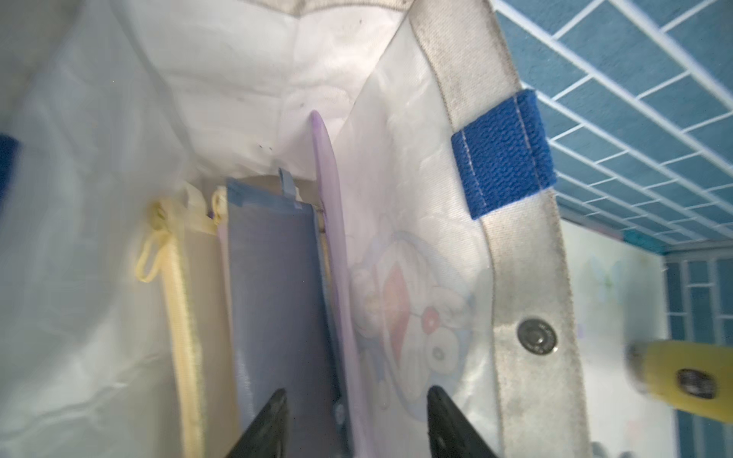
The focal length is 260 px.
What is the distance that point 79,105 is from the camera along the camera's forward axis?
8.6cm

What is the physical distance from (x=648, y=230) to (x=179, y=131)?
77.7 cm

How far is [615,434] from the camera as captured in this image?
463 millimetres

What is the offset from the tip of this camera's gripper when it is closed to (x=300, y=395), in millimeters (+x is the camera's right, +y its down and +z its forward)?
(-43, 55, 90)

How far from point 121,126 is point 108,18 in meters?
0.04

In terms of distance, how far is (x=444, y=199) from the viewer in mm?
124

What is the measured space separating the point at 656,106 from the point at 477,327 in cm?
32.2

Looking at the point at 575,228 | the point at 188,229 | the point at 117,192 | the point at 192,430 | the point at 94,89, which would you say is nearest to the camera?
the point at 94,89

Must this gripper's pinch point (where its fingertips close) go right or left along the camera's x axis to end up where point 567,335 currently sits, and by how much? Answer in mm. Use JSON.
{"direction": "right", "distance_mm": 76}

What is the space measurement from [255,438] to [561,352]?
0.11 m

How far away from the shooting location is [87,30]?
0.08 meters

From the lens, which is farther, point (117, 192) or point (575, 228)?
point (575, 228)

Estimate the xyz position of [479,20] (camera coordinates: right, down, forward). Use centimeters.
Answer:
(4.5, -7.7, 9.6)

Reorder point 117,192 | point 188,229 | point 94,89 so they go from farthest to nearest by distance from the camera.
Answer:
point 188,229 → point 117,192 → point 94,89

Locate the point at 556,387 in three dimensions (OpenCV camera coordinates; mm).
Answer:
(75, 52, 97)

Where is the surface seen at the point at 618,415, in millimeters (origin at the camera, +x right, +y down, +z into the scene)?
(480, 303, 472)

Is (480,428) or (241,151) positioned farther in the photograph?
(241,151)

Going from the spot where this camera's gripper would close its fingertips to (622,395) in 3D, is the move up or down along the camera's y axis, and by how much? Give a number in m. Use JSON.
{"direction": "down", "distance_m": 0.224}

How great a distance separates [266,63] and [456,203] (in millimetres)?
107

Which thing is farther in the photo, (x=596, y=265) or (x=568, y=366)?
(x=596, y=265)

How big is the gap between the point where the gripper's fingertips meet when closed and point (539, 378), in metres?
0.07

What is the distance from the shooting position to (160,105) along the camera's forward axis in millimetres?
125

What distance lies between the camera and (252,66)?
4.64 inches

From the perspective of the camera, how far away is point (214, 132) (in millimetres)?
159

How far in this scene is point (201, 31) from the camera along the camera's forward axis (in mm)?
99

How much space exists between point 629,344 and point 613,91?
50.7 cm

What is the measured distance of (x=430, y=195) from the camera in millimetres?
130
